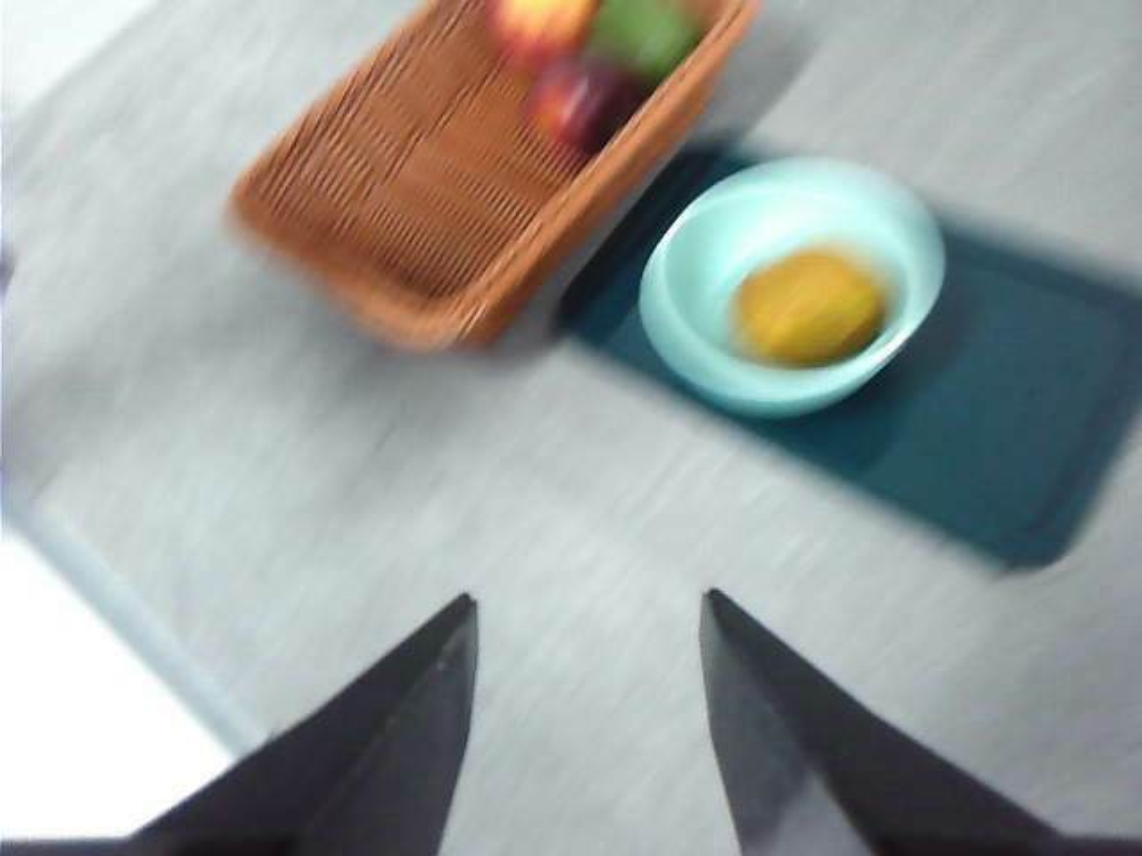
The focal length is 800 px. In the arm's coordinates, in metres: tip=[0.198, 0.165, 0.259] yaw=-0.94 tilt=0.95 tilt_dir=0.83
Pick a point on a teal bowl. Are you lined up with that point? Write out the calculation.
Teal bowl: at (775, 209)
Spot straight below the gripper: (735, 806)
Error right in the image ≈ 0.048 m
Error up in the image ≈ 0.260 m
Image right, in the arm's axes = (cos(yaw), sin(yaw)) = (cos(-0.94), sin(-0.94)) = (0.590, -0.808)
Image up, in the arm's axes = (-sin(yaw), cos(yaw)) = (0.808, 0.590)
Move = error right × image right + error up × image up = 0.048 × (0.590, -0.808) + 0.260 × (0.808, 0.590) = (0.238, 0.115) m
New position = tip + move = (0.198, 0.165) + (0.238, 0.115) = (0.436, 0.280) m
Length of the move = √(0.238² + 0.115²) = 0.264 m
Lined up (within 0.02 m)? 0.264 ≥ 0.02, so no
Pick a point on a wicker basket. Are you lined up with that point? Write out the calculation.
Wicker basket: at (414, 191)
Spot straight below the gripper: (735, 806)
Error right in the image ≈ -0.165 m
Error up in the image ≈ 0.349 m
Image right, in the arm's axes = (cos(yaw), sin(yaw)) = (cos(-0.94), sin(-0.94)) = (0.590, -0.808)
Image up, in the arm's axes = (-sin(yaw), cos(yaw)) = (0.808, 0.590)
Move = error right × image right + error up × image up = -0.165 × (0.590, -0.808) + 0.349 × (0.808, 0.590) = (0.185, 0.339) m
New position = tip + move = (0.198, 0.165) + (0.185, 0.339) = (0.383, 0.504) m
Length of the move = √(0.185² + 0.339²) = 0.386 m
Lined up (within 0.02 m)? 0.386 ≥ 0.02, so no
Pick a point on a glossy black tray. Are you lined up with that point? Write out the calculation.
Glossy black tray: at (989, 428)
Spot straight below the gripper: (735, 806)
Error right in the image ≈ 0.127 m
Error up in the image ≈ 0.151 m
Image right, in the arm's axes = (cos(yaw), sin(yaw)) = (cos(-0.94), sin(-0.94)) = (0.590, -0.808)
Image up, in the arm's axes = (-sin(yaw), cos(yaw)) = (0.808, 0.590)
Move = error right × image right + error up × image up = 0.127 × (0.590, -0.808) + 0.151 × (0.808, 0.590) = (0.197, -0.014) m
New position = tip + move = (0.198, 0.165) + (0.197, -0.014) = (0.395, 0.151) m
Length of the move = √(0.197² + (-0.014)²) = 0.197 m
Lined up (within 0.02 m)? 0.197 ≥ 0.02, so no
